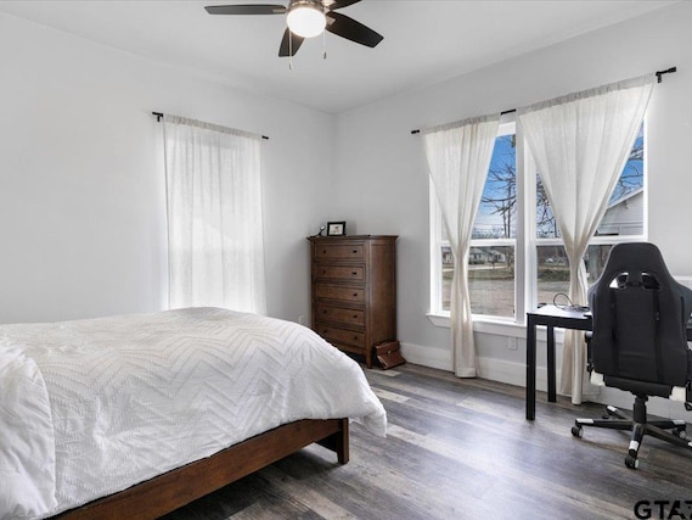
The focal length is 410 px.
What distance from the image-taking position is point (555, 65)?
3.12 metres

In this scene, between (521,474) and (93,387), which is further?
(521,474)

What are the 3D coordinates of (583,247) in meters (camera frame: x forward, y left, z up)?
(2.93, -1.72, 0.09)

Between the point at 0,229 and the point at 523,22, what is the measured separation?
3.80m

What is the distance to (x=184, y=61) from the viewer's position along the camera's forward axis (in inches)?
134

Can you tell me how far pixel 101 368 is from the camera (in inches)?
57.4

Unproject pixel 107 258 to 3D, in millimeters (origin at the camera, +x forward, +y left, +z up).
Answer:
(3110, 1822, 9)

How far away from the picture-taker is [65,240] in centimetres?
291

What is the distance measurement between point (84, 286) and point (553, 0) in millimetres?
3770

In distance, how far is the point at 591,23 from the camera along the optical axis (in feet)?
9.39

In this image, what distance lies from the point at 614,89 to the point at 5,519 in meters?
3.76

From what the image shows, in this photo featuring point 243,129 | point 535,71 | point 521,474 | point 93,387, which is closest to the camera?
point 93,387

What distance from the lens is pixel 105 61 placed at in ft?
10.2

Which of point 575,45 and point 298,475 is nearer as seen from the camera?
point 298,475

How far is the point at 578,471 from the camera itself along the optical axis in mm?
2045

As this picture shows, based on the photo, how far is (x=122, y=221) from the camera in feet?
10.5

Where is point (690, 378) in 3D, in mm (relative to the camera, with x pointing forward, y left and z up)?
(2025, -1725, -591)

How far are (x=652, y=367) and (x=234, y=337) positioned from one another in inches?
82.4

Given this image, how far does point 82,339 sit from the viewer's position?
192 centimetres

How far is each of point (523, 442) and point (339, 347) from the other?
2093mm

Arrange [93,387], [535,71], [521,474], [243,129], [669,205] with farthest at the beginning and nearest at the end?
[243,129]
[535,71]
[669,205]
[521,474]
[93,387]

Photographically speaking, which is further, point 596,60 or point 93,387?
point 596,60

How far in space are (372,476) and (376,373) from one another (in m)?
1.75
